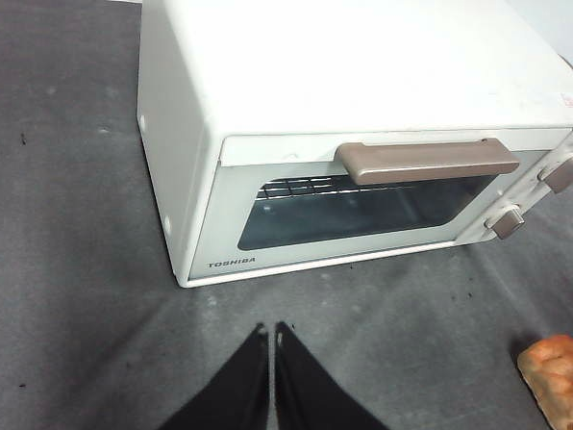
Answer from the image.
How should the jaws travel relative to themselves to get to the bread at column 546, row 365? Right: 26 centimeters; down: 19 centimeters; forward: 23 centimeters.
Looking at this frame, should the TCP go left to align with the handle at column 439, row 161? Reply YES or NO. NO.
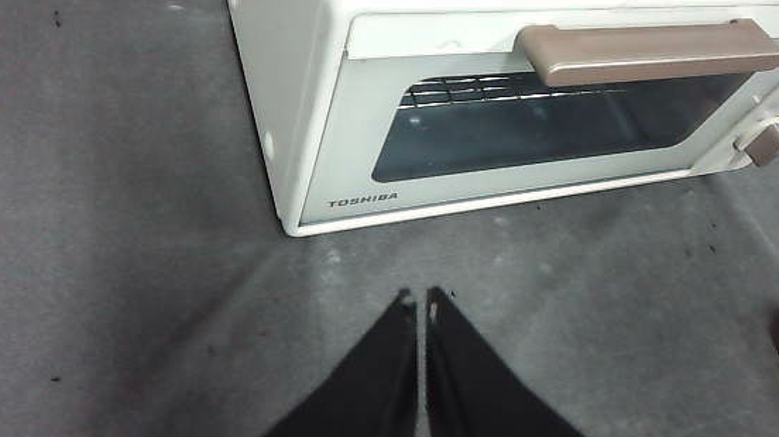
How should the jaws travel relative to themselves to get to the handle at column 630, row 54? Right: 9 centimeters; up: 2 centimeters; forward: 15 centimeters.
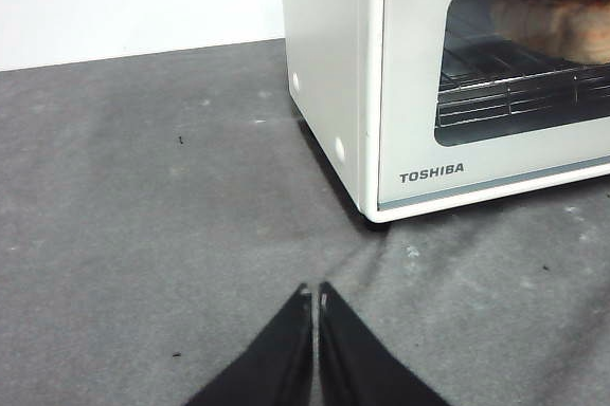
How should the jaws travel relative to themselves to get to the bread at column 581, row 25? Right: 17 centimeters; up: 6 centimeters; forward: 21 centimeters.
